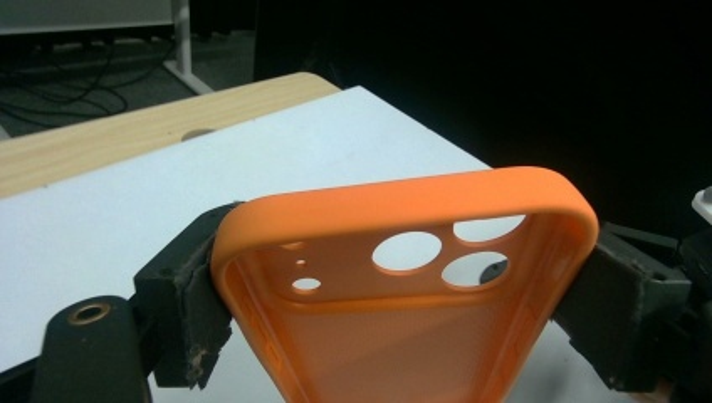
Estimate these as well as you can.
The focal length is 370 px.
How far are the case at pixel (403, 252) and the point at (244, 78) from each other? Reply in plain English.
Best guess: 1.775 metres.
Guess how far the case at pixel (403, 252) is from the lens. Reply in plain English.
Maybe 0.322 metres.
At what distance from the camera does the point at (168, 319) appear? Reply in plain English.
Its depth is about 0.065 metres.
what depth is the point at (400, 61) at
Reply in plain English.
Its depth is about 0.923 metres.
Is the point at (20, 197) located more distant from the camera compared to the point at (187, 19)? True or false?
False
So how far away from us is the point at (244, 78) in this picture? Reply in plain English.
It's about 1.847 metres away.
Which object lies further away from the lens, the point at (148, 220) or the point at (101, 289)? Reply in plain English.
The point at (148, 220), by depth.
